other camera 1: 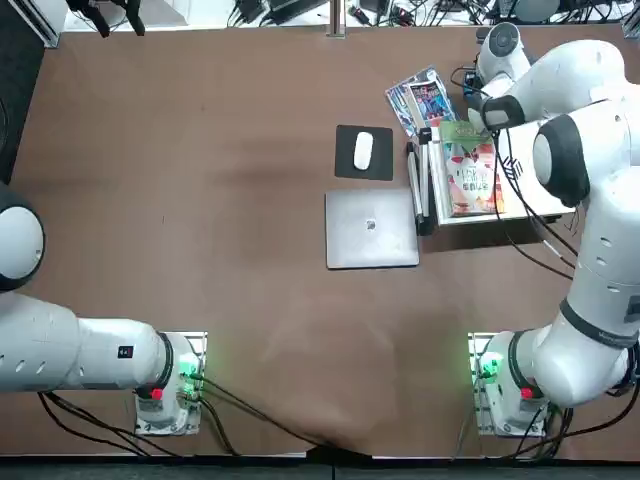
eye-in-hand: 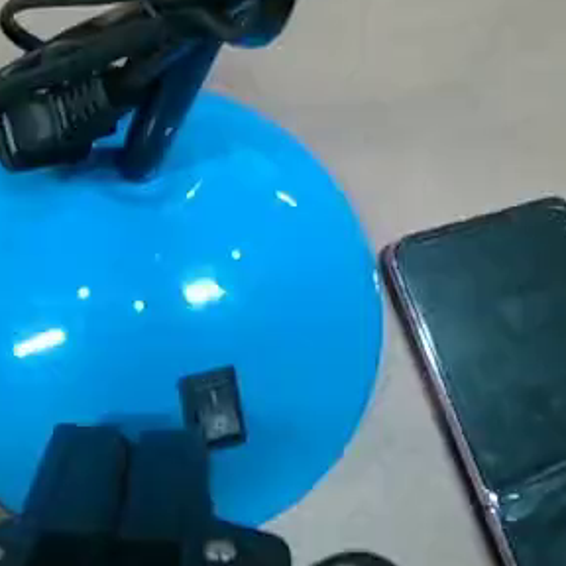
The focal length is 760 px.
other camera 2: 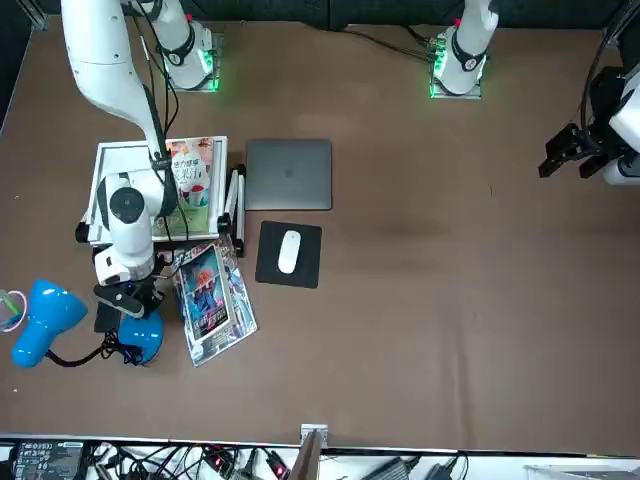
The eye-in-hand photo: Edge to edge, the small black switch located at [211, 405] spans 0.015 meters.
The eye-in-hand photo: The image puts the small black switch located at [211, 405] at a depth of 0.187 meters.
